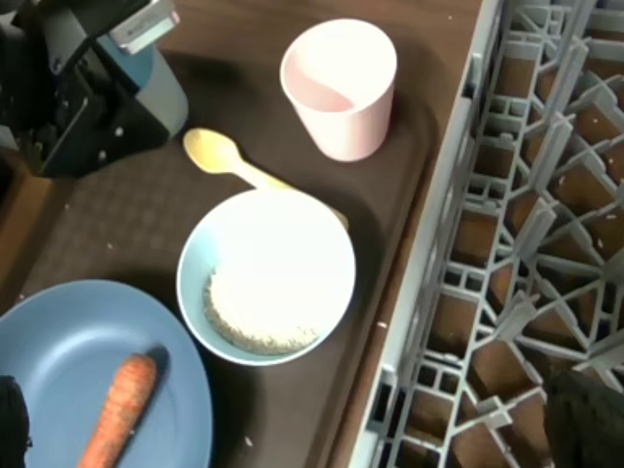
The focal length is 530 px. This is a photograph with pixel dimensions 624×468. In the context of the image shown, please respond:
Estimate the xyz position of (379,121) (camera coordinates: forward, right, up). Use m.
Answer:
(0.364, 0.045, 0.077)

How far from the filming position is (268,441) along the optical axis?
0.349 meters

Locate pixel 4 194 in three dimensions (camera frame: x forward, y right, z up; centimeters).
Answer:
(46.9, -28.6, 3.7)

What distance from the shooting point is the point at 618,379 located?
12.66 inches

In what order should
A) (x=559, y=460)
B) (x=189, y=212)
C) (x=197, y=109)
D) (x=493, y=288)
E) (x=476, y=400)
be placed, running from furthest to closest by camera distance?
(x=197, y=109), (x=189, y=212), (x=493, y=288), (x=476, y=400), (x=559, y=460)

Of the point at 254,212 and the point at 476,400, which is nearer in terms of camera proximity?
the point at 476,400

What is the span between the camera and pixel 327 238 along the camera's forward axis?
0.362 m

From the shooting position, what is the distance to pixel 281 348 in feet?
1.179

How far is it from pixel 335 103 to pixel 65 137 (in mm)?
195

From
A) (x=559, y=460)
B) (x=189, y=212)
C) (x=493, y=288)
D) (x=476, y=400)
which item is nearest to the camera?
(x=559, y=460)

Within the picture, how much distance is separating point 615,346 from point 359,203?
0.603 ft

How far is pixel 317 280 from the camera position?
14.71 inches

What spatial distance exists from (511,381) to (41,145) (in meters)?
0.318

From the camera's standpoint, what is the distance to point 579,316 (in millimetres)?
336

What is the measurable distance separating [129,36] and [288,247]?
0.176 m

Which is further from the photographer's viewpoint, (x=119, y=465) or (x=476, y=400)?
(x=119, y=465)

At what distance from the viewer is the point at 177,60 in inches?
19.15

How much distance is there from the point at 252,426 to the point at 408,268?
0.536 feet

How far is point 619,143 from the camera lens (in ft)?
1.203

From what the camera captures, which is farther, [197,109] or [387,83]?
[197,109]

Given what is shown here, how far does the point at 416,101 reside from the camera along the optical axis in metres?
0.424

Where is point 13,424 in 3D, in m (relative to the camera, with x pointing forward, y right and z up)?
(0.089, -0.053, -0.034)

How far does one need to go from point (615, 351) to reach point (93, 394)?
34.2cm
